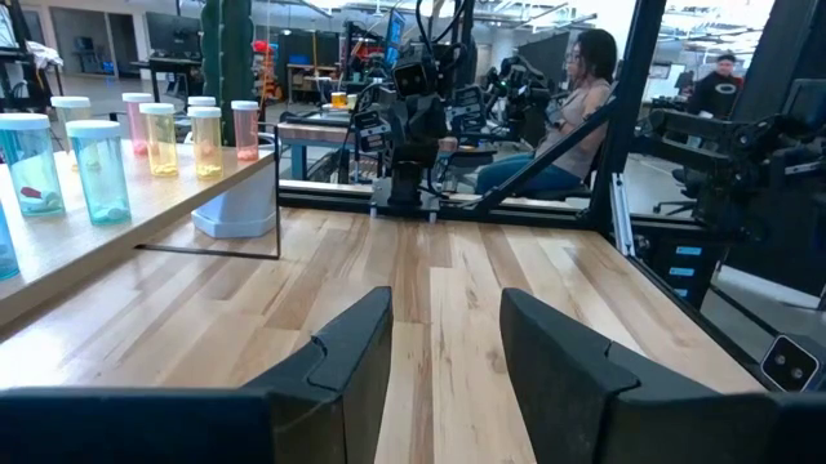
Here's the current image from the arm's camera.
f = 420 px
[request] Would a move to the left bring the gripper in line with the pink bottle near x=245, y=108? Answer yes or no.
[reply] yes
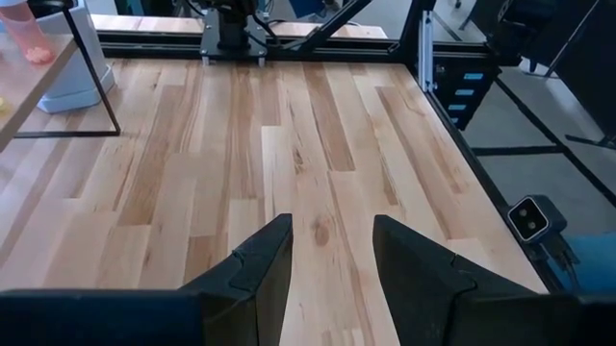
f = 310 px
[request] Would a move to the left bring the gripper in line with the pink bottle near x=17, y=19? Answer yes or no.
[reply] yes
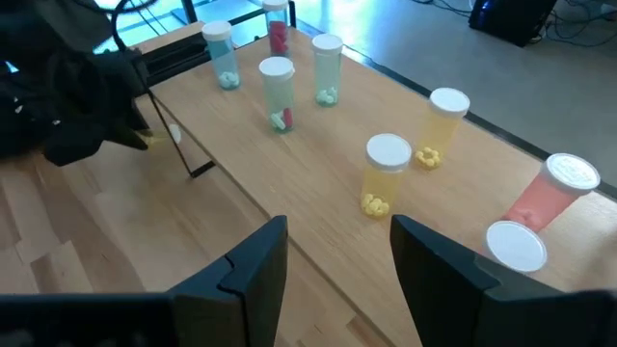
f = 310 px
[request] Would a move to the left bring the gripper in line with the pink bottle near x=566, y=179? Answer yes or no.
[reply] no
